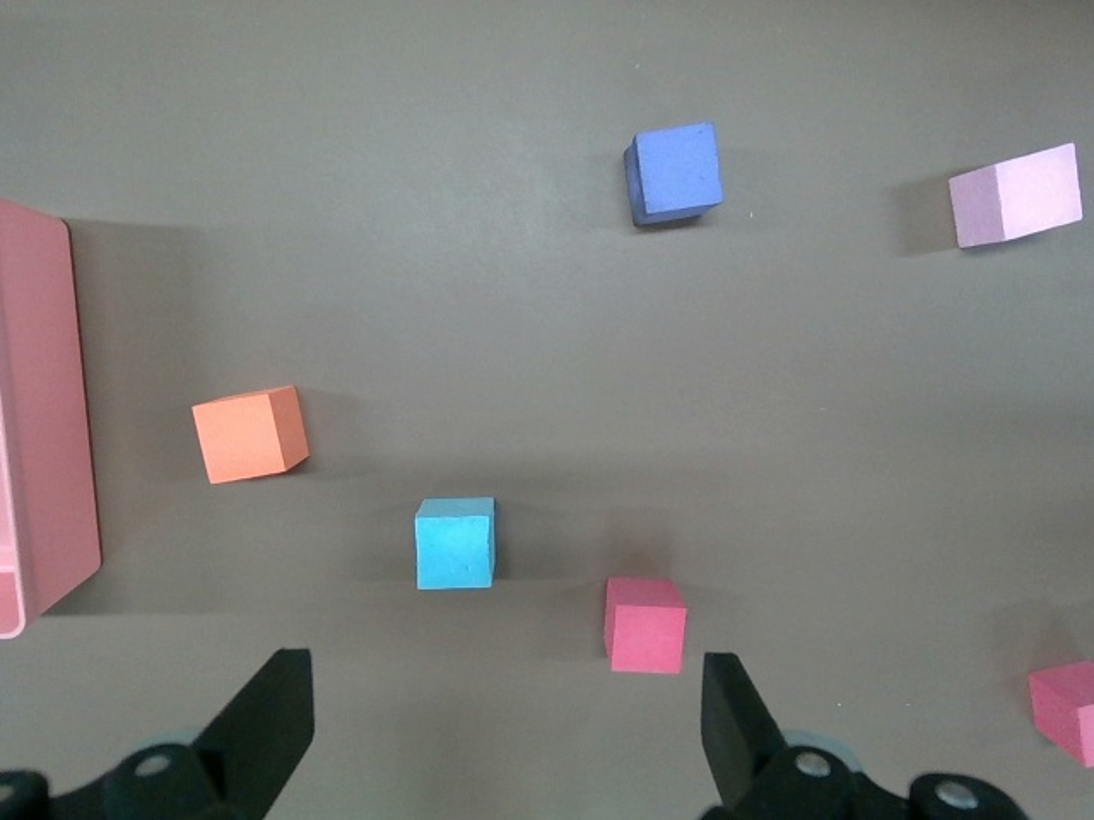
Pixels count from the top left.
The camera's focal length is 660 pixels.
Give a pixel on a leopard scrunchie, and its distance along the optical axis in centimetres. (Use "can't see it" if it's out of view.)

can't see it

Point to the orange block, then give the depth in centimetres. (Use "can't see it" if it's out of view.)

<250, 436>, 50.6 centimetres

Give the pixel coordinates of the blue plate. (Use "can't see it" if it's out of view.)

can't see it

